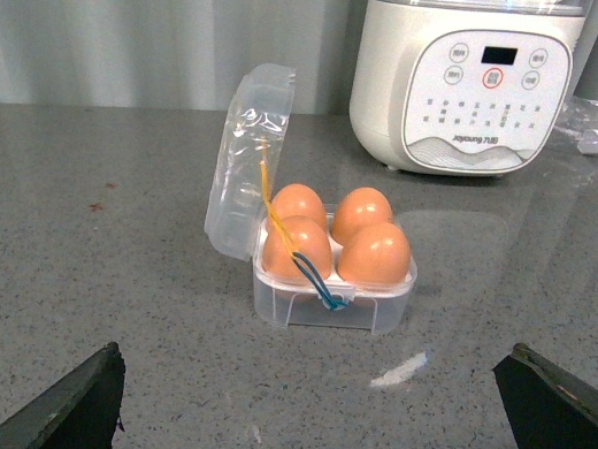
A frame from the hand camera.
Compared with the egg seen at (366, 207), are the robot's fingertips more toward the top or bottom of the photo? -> Bottom
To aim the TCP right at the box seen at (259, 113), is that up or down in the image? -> Up
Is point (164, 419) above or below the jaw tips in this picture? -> Below
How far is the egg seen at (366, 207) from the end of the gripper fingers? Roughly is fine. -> 21 cm
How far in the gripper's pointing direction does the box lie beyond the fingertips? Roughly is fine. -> 14 cm
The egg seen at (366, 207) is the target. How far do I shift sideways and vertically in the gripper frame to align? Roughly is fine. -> Right: 5 cm, down: 5 cm
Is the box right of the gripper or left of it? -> Left
